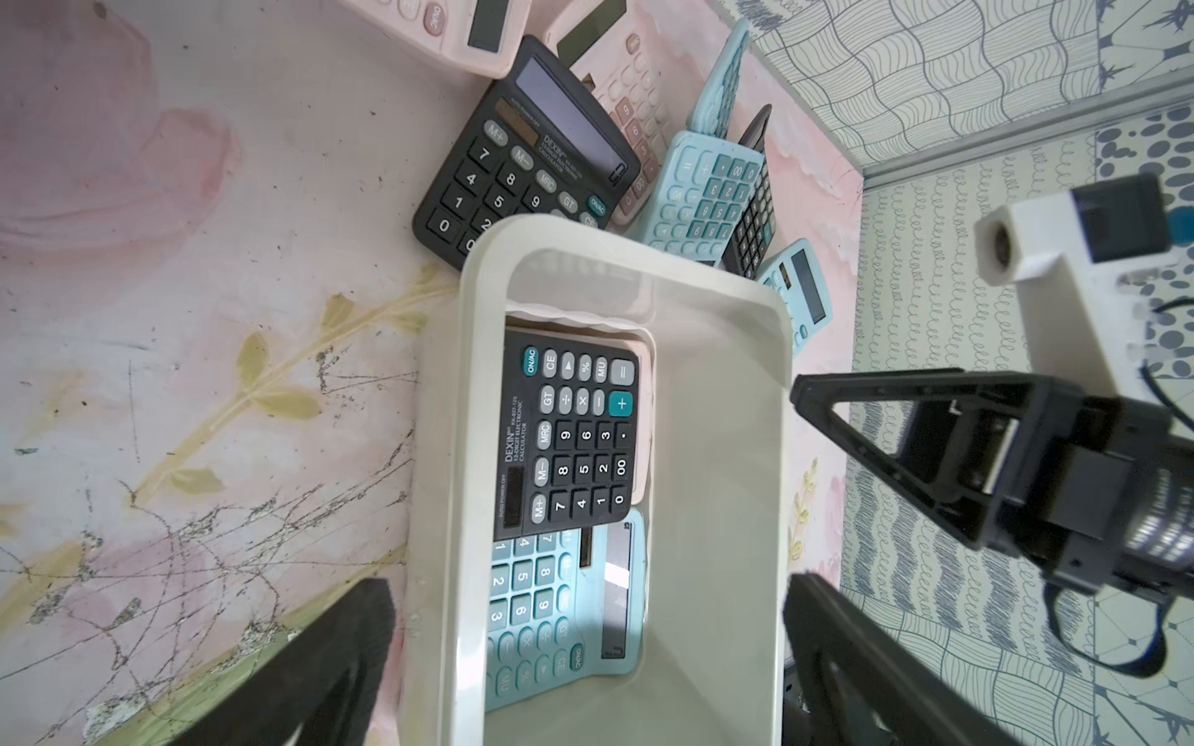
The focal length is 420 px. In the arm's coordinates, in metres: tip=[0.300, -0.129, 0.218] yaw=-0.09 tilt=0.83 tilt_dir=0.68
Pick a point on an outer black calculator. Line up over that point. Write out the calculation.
Outer black calculator: at (748, 244)
Where the gripper would land: (480, 533)
Error right in the picture ≈ 0.355 m
Error up in the picture ≈ 0.197 m
Picture right, in the arm's axes = (cos(yaw), sin(yaw)) = (cos(-0.09), sin(-0.09)) = (0.996, -0.090)
Picture up, in the arm's axes = (-sin(yaw), cos(yaw)) = (0.090, 0.996)
Move = error right × picture right + error up × picture up = 0.355 × (0.996, -0.090) + 0.197 × (0.090, 0.996) = (0.371, 0.164) m
Goal = tip + move = (0.300, -0.129) + (0.371, 0.164) = (0.671, 0.035) m
Length of the move = √(0.371² + 0.164²) = 0.406 m
Lined up to begin with (within 0.02 m)? 0.406 ≥ 0.02, so no
